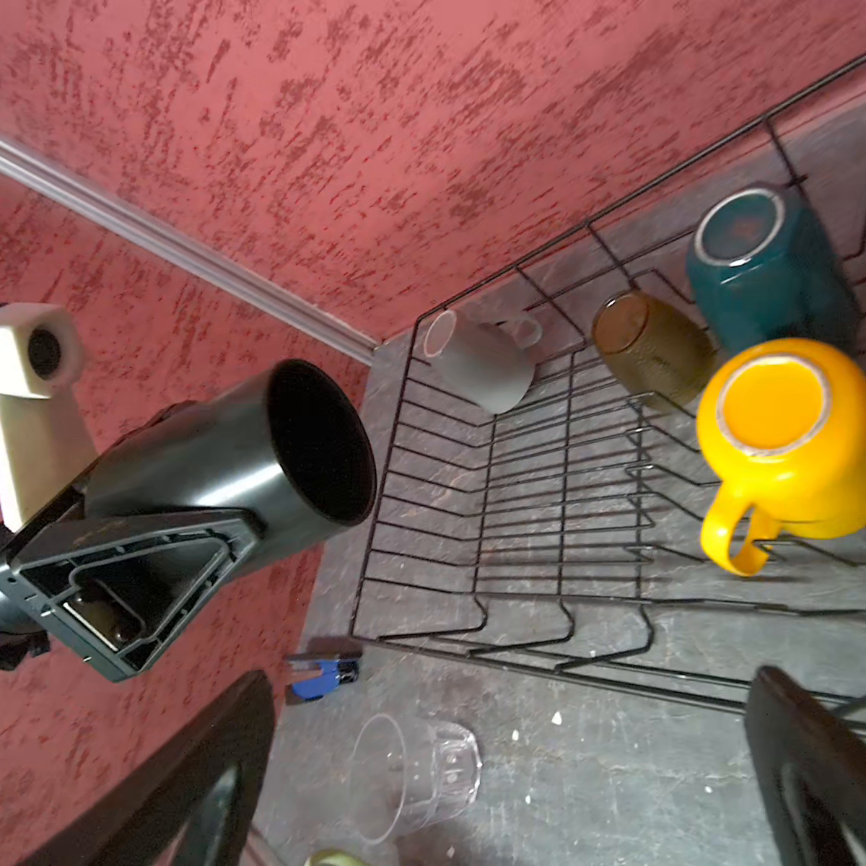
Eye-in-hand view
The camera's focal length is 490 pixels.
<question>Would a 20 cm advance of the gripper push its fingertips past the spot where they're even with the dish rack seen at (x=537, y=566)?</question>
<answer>No.</answer>
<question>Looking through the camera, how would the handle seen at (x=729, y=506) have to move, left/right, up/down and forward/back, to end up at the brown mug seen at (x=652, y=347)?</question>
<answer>Left by 1.2 cm, up by 9.0 cm, forward by 9.1 cm.</answer>
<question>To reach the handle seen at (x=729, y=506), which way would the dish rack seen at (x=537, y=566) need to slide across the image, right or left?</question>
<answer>Right.</answer>
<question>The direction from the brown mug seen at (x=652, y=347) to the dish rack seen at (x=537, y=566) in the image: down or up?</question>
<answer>Down.</answer>
